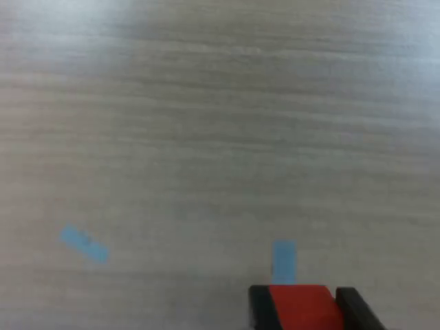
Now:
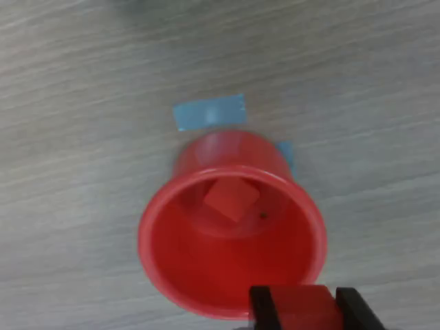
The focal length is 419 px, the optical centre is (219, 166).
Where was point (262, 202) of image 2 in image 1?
out of view
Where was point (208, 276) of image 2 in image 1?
out of view
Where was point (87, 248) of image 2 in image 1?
out of view
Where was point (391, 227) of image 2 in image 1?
out of view
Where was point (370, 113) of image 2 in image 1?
out of view
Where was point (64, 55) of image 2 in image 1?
out of view
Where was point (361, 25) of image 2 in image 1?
out of view
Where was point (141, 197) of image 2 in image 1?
out of view
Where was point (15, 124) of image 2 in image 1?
out of view
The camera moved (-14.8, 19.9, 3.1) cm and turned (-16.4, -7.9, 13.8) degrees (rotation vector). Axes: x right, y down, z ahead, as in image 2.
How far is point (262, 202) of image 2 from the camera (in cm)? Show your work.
Same point in image 1: out of view, so can't triangulate
Depth by eye ≈ 27.4 cm
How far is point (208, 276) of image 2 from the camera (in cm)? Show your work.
Same point in image 1: out of view, so can't triangulate
Depth by eye ≈ 25.4 cm
